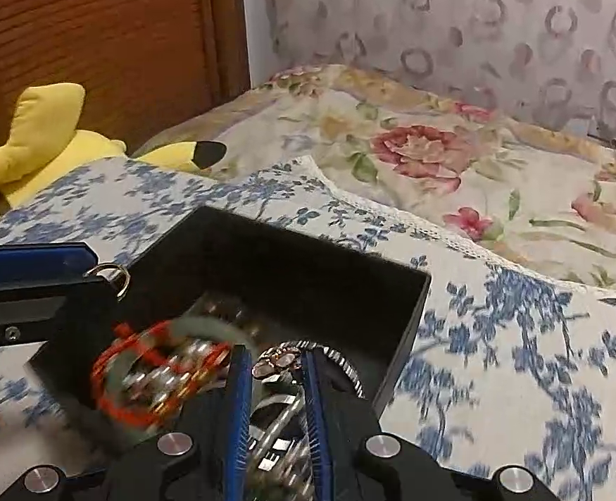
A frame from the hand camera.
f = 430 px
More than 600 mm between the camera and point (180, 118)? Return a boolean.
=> true
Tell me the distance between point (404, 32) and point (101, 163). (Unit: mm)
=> Around 1768 mm.
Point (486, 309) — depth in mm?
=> Its depth is about 244 mm.
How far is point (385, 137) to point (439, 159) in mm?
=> Just about 163 mm.
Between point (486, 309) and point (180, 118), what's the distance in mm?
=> It's about 1123 mm.
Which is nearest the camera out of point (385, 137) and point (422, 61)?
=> Looks like point (385, 137).
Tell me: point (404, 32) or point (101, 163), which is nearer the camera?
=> Point (101, 163) is the nearer one.
